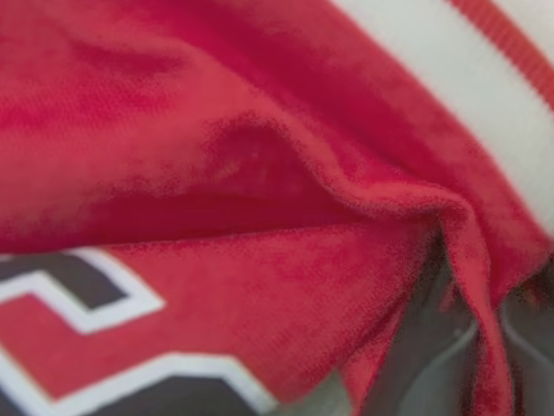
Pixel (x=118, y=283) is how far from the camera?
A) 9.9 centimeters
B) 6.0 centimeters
A
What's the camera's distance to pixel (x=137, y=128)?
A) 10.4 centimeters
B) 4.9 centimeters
A
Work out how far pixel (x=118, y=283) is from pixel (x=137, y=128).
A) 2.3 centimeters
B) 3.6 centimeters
A
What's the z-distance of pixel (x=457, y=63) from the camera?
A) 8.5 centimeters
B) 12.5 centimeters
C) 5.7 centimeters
A
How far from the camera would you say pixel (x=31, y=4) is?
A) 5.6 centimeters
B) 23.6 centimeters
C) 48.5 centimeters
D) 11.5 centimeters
D
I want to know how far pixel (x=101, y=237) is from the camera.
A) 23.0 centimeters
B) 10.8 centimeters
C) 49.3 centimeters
B
